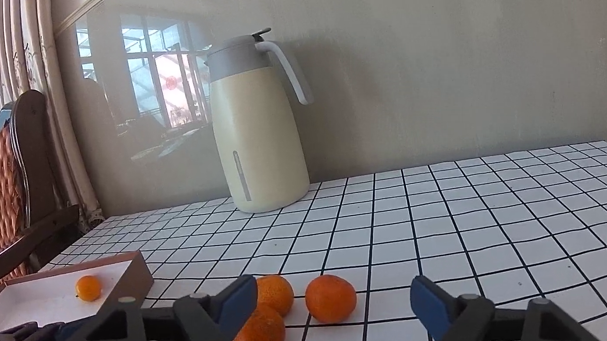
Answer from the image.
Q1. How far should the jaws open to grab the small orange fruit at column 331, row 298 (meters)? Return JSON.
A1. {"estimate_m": 0.039}

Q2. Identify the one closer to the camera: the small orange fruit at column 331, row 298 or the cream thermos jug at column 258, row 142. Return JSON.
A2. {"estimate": "small orange fruit"}

